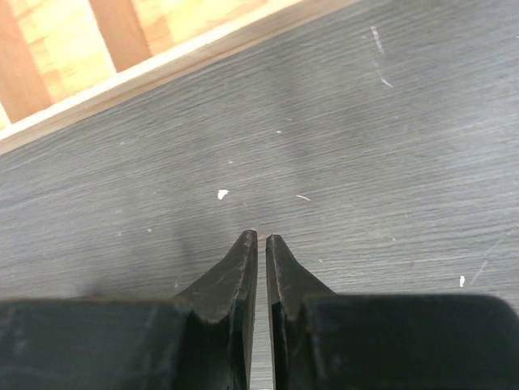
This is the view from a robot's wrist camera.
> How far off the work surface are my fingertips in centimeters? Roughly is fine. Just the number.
11
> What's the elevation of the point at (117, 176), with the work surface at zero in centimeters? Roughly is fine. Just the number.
0
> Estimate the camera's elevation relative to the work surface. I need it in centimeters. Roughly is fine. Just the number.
24
